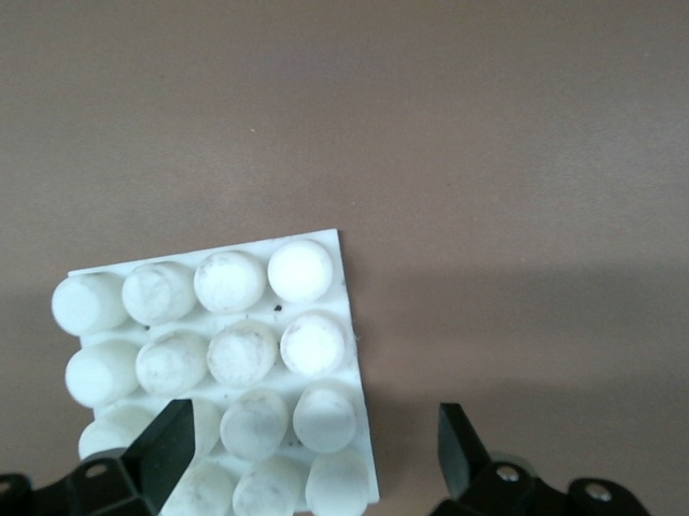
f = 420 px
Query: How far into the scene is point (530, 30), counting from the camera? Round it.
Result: approximately 18 cm
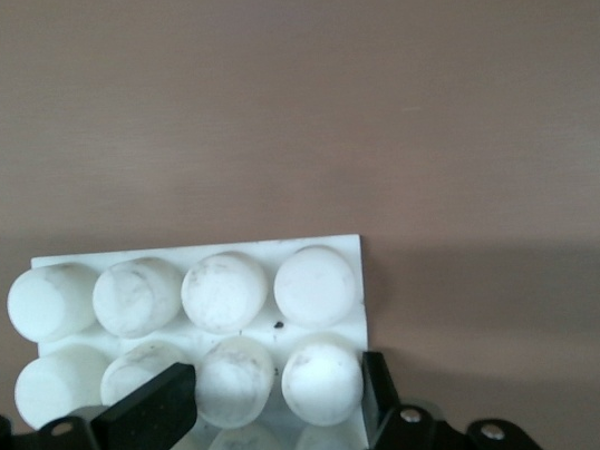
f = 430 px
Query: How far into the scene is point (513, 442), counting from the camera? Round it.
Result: approximately 10 cm
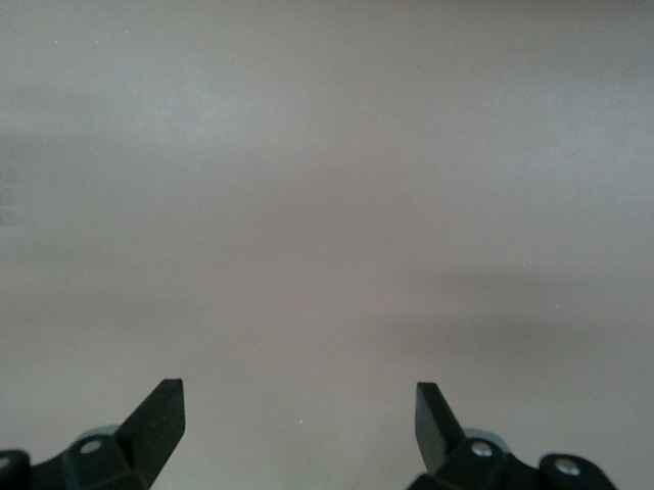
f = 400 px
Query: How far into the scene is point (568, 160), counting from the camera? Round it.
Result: approximately 54 cm
